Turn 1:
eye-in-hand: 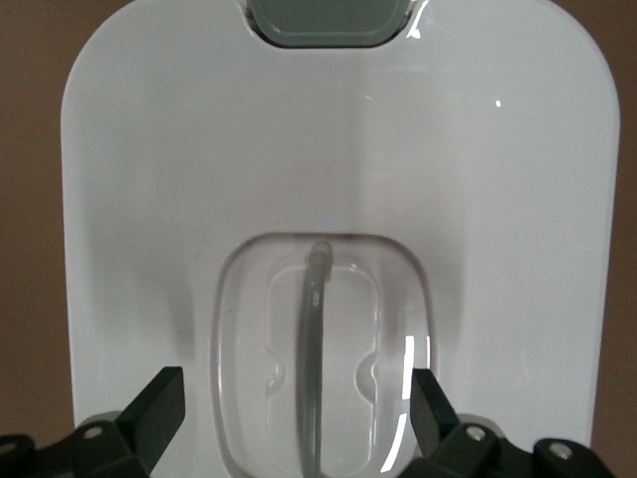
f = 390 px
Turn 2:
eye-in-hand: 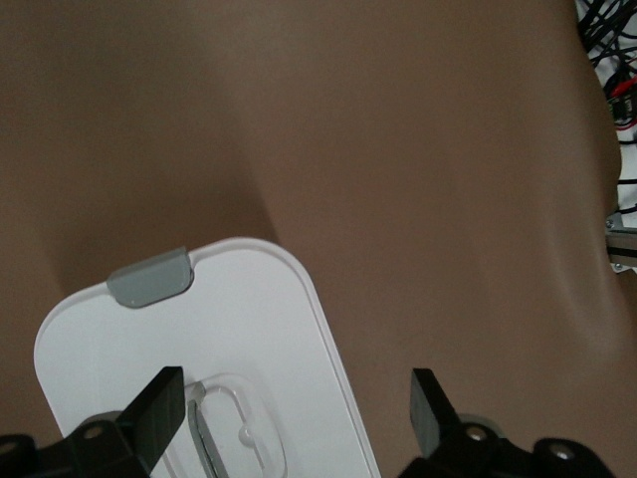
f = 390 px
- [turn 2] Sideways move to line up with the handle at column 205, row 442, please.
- left 8.7 centimeters
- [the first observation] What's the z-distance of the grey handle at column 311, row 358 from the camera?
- 16.6 centimeters
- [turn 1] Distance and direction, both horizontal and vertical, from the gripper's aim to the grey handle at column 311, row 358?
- right 0.6 centimeters, up 1.3 centimeters
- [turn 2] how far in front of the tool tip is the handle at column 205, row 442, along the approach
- 14.7 centimeters
